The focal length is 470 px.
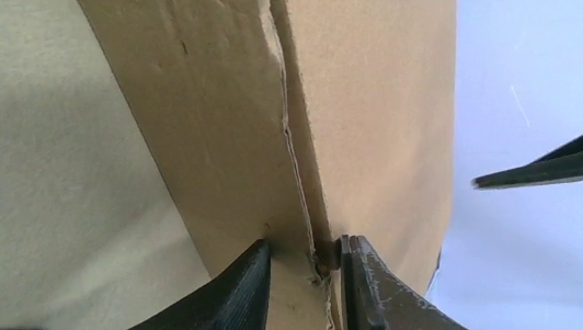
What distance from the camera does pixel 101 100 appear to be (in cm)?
13.8

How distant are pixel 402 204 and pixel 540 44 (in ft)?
1.546

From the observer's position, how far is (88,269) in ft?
0.467

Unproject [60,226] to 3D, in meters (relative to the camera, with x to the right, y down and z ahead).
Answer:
(-0.061, 0.016, 0.132)

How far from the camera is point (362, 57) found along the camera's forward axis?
5.69 inches

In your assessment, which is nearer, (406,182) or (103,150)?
(103,150)

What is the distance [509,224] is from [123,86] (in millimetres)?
631

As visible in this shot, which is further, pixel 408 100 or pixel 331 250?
pixel 408 100

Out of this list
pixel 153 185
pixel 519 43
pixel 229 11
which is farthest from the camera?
pixel 519 43

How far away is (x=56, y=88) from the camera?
4.93 inches

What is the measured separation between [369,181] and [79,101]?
0.314 ft

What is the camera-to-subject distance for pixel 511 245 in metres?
0.655

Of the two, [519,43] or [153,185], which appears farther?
[519,43]

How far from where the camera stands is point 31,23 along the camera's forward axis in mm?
117

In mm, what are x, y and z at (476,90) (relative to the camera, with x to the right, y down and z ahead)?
(252, -102, 623)

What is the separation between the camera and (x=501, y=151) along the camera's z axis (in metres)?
0.628

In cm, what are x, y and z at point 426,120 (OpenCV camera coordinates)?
(7.2, -2.4, 24.5)

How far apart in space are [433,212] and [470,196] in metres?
0.399

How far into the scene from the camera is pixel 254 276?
0.376ft

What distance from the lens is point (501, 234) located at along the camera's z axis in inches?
25.90

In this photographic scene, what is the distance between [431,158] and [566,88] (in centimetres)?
40.9

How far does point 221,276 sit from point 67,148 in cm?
5.7

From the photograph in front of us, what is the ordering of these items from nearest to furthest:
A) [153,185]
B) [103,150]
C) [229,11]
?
[229,11], [103,150], [153,185]
